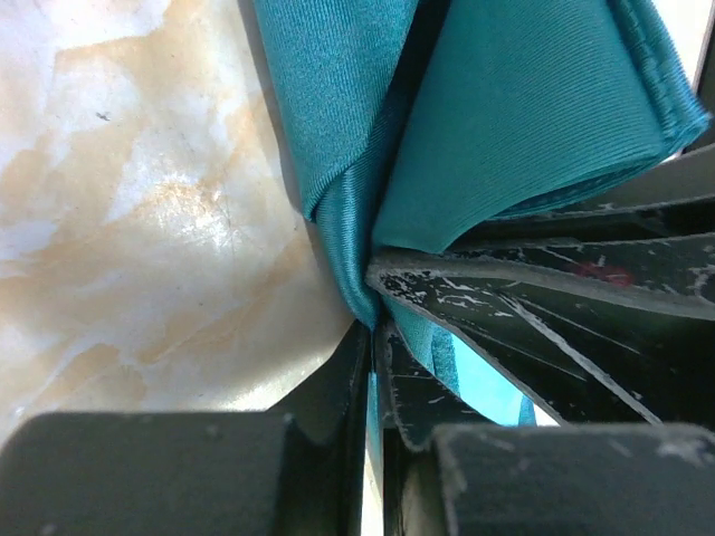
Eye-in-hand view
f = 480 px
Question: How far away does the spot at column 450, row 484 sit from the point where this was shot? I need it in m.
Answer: 0.032 m.

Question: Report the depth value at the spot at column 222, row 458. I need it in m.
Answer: 0.032 m.

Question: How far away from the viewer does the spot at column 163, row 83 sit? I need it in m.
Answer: 0.089 m.

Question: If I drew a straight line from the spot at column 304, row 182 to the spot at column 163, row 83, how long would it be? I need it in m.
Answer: 0.035 m.

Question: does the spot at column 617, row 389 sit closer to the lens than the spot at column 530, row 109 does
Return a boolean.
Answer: False

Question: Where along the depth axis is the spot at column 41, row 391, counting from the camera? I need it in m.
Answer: 0.092 m.

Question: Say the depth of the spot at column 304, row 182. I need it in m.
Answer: 0.110 m.

